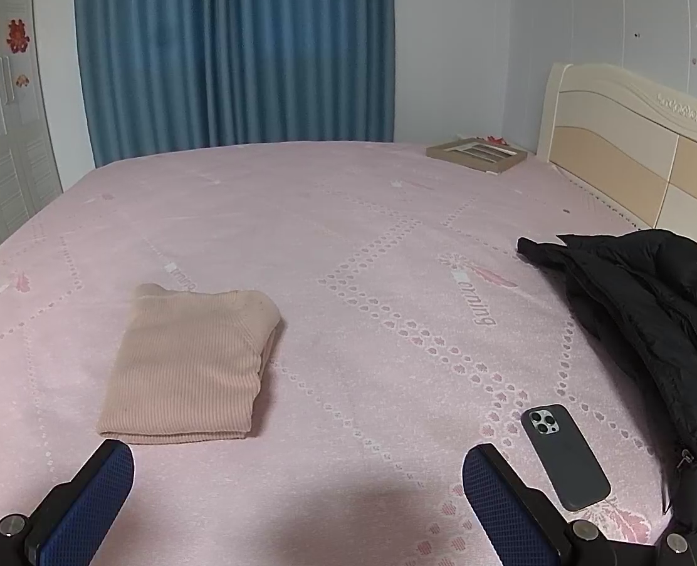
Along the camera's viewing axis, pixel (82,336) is 51.8 centimeters out.
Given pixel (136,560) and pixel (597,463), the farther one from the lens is pixel (597,463).
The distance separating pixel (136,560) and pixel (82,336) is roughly 40.5 centimeters.
